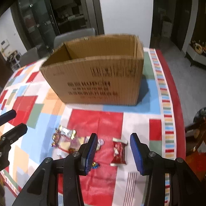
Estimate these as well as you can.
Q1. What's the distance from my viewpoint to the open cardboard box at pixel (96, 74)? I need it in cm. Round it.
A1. 18 cm.

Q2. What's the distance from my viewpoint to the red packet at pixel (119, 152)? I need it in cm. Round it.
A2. 19 cm.

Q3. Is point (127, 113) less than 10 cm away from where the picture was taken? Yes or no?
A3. No.

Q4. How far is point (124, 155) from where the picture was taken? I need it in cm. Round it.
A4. 20 cm.

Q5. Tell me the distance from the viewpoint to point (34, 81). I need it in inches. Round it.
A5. 18 in.

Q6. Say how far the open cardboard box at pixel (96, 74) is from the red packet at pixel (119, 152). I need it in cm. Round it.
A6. 17 cm.

